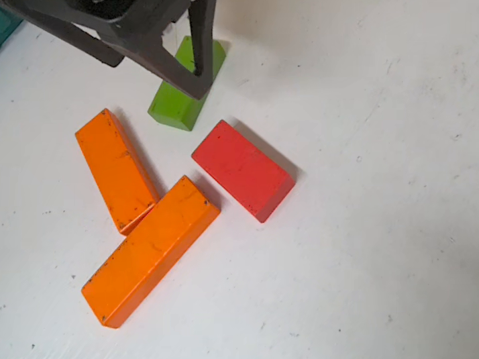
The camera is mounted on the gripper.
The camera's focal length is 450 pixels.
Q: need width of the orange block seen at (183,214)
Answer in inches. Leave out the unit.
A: 1.2
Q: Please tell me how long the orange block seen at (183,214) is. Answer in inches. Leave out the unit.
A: 3.4
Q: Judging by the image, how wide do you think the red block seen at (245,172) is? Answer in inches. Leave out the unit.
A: 1.2
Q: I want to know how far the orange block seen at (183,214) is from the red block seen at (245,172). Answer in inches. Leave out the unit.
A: 1.7
